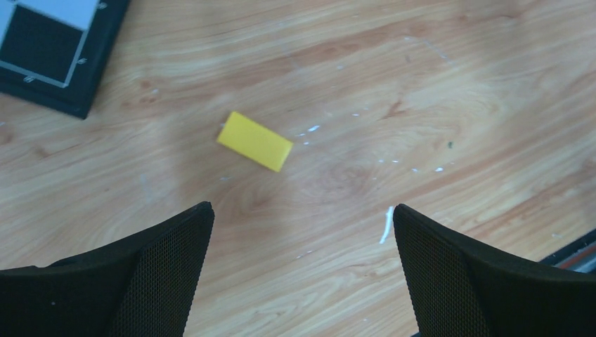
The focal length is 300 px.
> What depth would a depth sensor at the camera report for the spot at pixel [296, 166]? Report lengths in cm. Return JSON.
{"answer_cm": 24.2}
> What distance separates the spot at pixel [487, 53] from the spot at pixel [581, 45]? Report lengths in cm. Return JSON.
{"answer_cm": 12.3}
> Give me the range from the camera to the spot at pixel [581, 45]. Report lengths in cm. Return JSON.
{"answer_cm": 31.5}
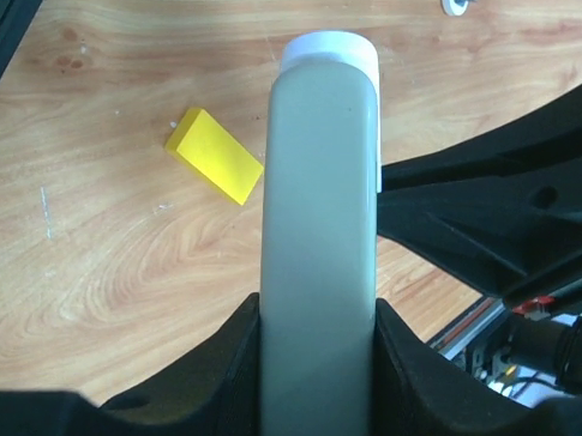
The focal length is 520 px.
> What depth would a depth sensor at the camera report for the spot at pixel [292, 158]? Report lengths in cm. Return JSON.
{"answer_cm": 12.7}
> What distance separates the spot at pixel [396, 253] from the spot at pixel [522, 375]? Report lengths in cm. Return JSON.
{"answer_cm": 33.9}
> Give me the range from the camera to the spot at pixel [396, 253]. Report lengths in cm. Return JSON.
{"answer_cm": 40.6}
